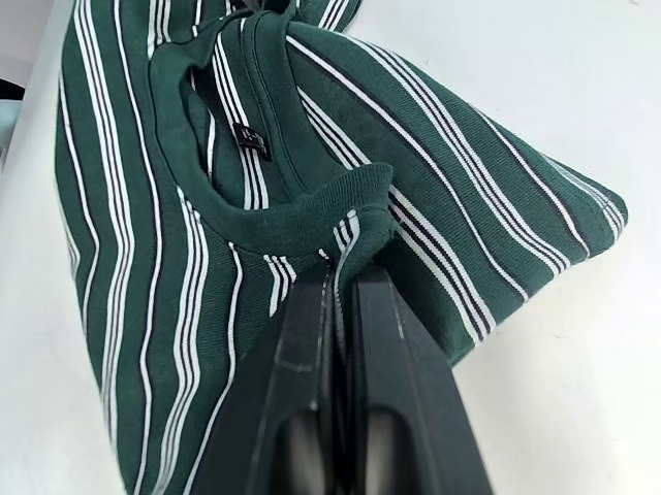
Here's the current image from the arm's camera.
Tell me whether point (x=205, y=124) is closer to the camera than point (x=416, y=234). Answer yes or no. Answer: no
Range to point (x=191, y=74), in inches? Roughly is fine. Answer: about 7 inches
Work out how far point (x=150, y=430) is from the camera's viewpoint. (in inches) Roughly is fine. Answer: about 5 inches
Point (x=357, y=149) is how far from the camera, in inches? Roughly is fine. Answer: about 5 inches
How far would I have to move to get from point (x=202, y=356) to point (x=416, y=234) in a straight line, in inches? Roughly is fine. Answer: about 4 inches
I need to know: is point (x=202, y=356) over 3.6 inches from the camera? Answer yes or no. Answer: yes
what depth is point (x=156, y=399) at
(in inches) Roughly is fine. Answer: about 5 inches
